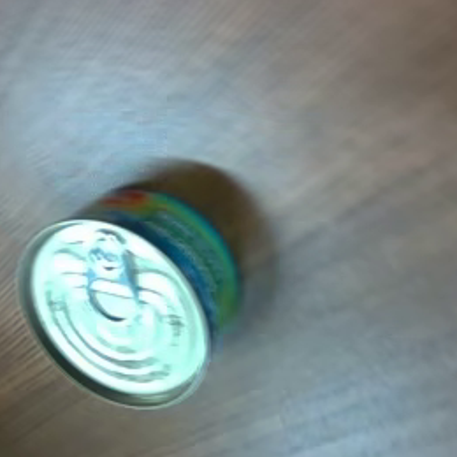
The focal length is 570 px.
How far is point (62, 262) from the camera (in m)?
0.194
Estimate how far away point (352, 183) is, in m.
0.170
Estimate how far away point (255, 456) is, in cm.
24.6
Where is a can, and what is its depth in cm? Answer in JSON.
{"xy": [129, 280], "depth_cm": 18.5}
